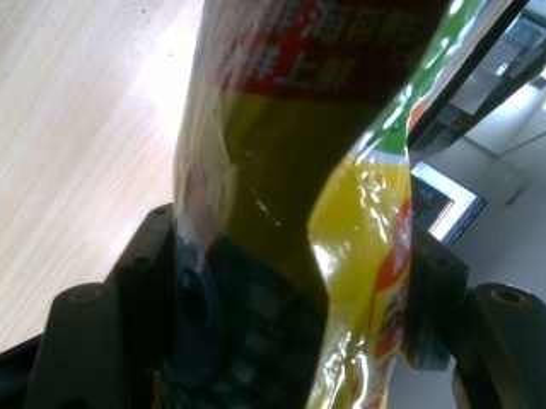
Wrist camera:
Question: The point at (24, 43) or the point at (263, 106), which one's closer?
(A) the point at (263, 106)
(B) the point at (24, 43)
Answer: A

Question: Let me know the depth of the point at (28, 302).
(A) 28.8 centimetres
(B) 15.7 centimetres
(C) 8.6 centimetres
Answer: A

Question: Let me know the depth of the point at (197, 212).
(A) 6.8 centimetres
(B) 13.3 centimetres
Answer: A

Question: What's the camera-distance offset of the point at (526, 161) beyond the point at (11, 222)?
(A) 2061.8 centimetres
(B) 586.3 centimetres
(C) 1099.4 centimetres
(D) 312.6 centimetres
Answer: D

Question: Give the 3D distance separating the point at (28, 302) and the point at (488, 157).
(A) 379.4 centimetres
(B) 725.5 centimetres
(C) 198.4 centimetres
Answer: A

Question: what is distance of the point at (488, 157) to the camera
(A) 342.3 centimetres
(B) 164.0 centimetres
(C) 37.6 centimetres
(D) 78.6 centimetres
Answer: A

